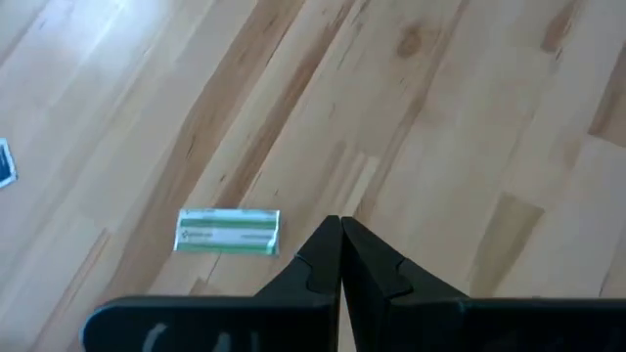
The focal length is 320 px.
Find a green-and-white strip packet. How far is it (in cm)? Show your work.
Pixel: (227, 233)
Edge pixels: (226, 252), (227, 208)
Span in pixels = √((227 - 226)² + (252 - 208)²) = 44 px
Physical span ≈ 3.6 cm
Distance = focal length · physical span / span in pixels = 320 · 3.6 / 44 = 26.2 cm
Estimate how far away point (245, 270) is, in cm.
25.4
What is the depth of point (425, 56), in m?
0.27
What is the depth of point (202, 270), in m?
0.26
